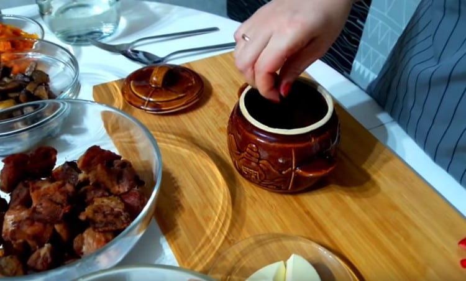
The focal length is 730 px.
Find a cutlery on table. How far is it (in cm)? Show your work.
Location: (137, 41)
Edges: (89, 42), (217, 28)
Span in pixels = sqrt((217 - 89)^2 + (42 - 28)^2) = 129 px
Physical span ≈ 18.5 cm
Distance = focal length * physical span / span in pixels = 730 * 18.5 / 129 = 104.7 cm
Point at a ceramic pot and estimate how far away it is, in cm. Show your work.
Location: (286, 138)
Edges: (230, 155), (338, 121)
Span in pixels = sqrt((338 - 230)^2 + (155 - 121)^2) = 113 px
Physical span ≈ 12.1 cm
Distance = focal length * physical span / span in pixels = 730 * 12.1 / 113 = 78.2 cm
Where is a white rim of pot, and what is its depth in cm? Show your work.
Location: (291, 130)
Edges: (244, 116), (331, 115)
Span in pixels = sqrt((331 - 244)^2 + (116 - 115)^2) = 87 px
Physical span ≈ 9.2 cm
Distance = focal length * physical span / span in pixels = 730 * 9.2 / 87 = 77.2 cm
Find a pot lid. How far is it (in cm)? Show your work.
Location: (163, 88)
Edges: (122, 90), (203, 86)
Span in pixels = sqrt((203 - 122)^2 + (90 - 86)^2) = 81 px
Physical span ≈ 10.5 cm
Distance = focal length * physical span / span in pixels = 730 * 10.5 / 81 = 94.6 cm
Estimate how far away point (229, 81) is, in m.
0.992
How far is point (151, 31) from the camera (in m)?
1.102
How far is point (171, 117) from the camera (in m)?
0.931
